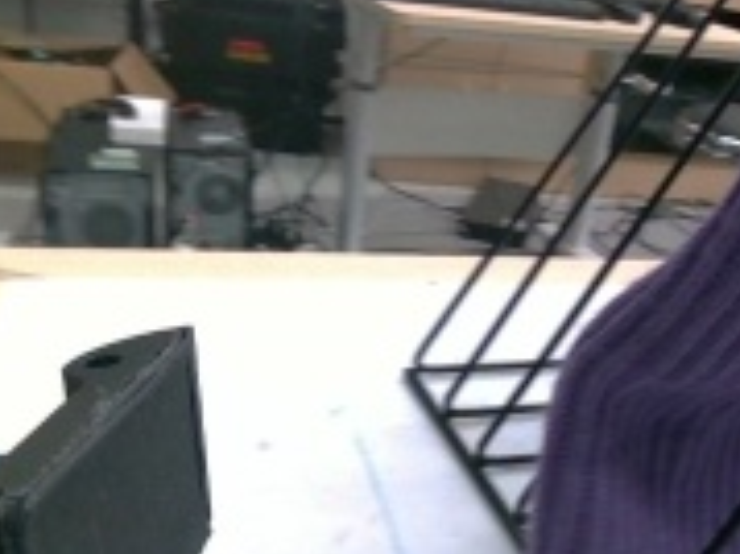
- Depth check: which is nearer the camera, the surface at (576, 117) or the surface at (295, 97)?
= surface at (576, 117)
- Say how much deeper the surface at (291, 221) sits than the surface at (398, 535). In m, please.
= 1.98
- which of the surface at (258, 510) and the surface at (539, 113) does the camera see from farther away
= surface at (539, 113)
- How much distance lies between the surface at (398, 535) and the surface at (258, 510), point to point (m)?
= 0.04
